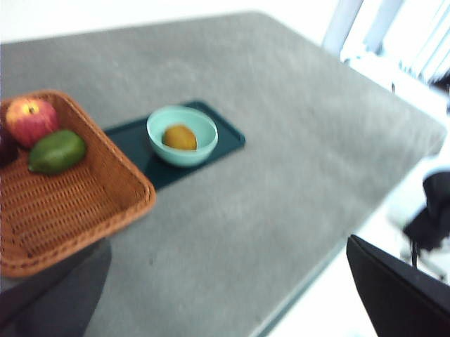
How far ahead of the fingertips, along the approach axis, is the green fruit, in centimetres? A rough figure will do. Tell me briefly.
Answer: The green fruit: 33 centimeters.
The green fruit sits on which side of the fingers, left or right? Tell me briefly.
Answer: For the green fruit, it's left.
